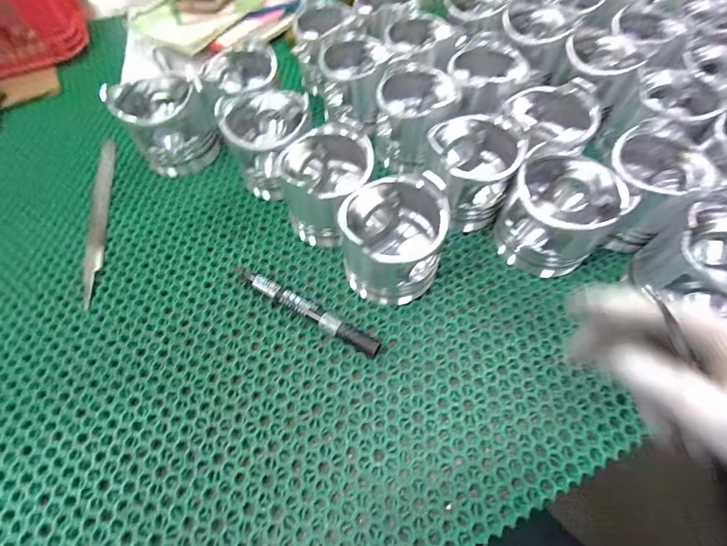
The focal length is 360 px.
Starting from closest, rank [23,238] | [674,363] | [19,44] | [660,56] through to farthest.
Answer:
[674,363] < [23,238] < [660,56] < [19,44]

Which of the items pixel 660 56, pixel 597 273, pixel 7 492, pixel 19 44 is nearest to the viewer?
pixel 7 492

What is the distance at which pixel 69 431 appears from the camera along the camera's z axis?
0.289 meters

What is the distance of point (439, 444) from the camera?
280 mm

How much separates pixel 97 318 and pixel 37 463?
0.123m

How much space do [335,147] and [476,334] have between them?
0.764 feet

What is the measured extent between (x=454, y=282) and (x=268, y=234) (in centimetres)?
20.2

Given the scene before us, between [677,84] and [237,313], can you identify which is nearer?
[237,313]

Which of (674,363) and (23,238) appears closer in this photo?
(674,363)

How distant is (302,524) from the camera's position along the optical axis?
25.7 centimetres

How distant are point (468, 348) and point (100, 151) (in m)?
0.504

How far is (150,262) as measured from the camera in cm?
37.1

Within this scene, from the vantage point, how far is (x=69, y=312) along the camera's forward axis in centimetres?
34.6

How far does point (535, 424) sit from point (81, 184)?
1.814 ft

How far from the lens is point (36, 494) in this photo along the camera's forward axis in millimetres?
266

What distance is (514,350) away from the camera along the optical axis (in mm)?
315

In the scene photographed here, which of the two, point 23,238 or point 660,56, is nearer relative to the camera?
point 23,238

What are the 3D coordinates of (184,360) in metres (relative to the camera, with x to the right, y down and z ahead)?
(-0.159, 0.078, 0.318)

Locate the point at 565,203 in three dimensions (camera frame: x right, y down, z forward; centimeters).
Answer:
(19.8, -6.8, 34.8)

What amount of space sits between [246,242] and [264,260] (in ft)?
0.108

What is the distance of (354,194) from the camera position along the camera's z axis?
31.1cm

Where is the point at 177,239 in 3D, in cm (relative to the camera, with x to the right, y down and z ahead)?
(-20.2, -3.7, 38.7)

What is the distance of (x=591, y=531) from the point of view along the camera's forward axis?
0.638m
